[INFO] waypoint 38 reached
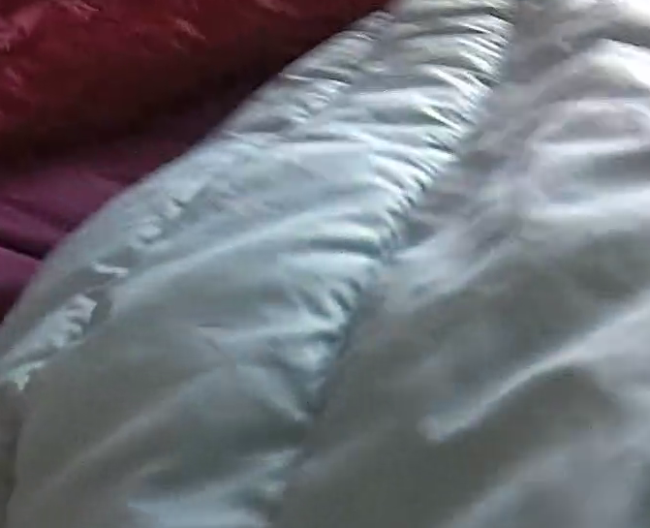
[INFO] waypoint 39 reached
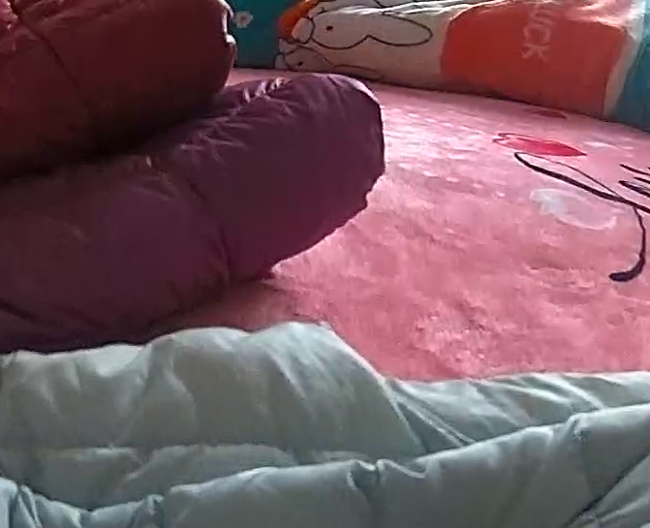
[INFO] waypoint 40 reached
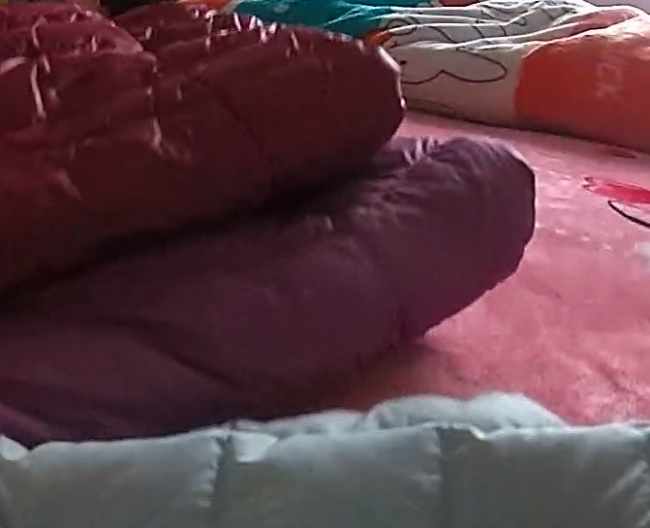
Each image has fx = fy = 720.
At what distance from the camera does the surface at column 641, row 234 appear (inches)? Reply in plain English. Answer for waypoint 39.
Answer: The depth is 14.6 in.
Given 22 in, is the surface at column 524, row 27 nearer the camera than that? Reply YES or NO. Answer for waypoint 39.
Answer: NO
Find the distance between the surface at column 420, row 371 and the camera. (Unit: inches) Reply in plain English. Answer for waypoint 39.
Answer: 9.2 in or so.
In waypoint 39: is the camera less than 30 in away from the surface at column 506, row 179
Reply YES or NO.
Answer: YES
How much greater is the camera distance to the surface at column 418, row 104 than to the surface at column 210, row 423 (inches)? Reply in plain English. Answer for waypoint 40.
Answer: 27.9 in more distance.
